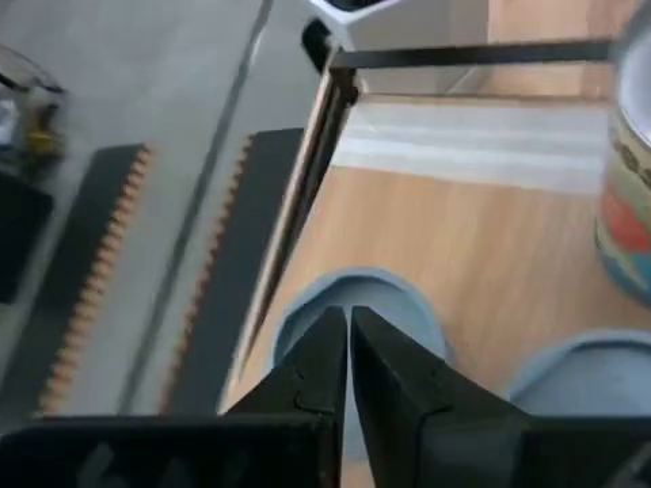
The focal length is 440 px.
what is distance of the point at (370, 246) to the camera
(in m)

0.2 m.

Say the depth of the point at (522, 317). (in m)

0.2 m.

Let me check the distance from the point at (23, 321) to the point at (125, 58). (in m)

1.6 m.

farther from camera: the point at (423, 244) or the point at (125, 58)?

The point at (125, 58).

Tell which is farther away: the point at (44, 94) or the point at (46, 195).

The point at (44, 94).

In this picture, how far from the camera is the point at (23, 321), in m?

2.0 m.

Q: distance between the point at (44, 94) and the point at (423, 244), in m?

3.4 m.

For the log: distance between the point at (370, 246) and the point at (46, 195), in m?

2.6 m.

